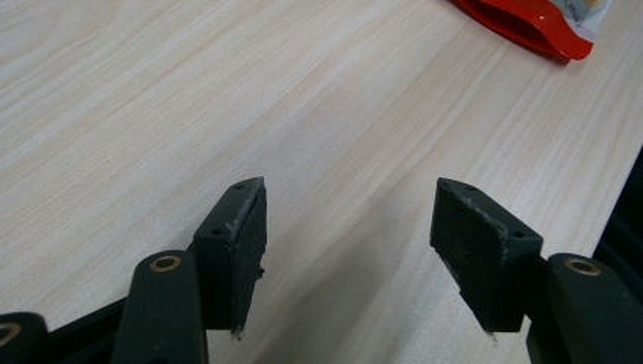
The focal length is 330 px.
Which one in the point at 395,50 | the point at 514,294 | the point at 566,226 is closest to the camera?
the point at 514,294

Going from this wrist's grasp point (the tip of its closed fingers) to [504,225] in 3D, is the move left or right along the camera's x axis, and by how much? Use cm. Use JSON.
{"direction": "right", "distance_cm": 2.8}

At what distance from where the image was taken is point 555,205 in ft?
0.470

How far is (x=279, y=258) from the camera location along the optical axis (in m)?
0.123

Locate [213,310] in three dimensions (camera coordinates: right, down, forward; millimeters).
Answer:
(-23, 28, 70)

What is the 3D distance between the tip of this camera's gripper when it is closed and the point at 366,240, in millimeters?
24

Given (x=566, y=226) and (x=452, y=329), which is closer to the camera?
(x=452, y=329)

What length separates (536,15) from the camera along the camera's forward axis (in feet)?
0.540

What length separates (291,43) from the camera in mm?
161

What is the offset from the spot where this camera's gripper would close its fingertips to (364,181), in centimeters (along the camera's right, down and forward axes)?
(0.8, -0.7, 2.6)

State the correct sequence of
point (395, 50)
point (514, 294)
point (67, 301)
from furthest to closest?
point (395, 50), point (67, 301), point (514, 294)

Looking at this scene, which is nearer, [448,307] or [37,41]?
[448,307]

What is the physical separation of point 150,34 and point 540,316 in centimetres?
18.0

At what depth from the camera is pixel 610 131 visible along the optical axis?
162 mm

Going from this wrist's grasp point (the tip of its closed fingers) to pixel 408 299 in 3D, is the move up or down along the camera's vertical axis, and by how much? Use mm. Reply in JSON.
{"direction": "down", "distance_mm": 37}

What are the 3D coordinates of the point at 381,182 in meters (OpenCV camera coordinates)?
(0.026, 0.001, 0.138)

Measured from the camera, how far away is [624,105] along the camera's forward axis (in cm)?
16.9

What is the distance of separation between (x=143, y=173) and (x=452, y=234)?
0.376 feet

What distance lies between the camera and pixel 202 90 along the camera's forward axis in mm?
146

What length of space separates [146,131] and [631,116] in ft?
0.767

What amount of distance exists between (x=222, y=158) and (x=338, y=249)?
60 mm

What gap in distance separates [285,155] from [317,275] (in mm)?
51

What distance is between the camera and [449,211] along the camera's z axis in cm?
8.6

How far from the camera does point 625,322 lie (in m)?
0.050

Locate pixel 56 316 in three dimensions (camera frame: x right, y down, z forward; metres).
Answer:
(-0.088, 0.045, 0.108)

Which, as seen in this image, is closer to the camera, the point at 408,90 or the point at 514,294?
the point at 514,294

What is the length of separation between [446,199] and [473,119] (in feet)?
0.282
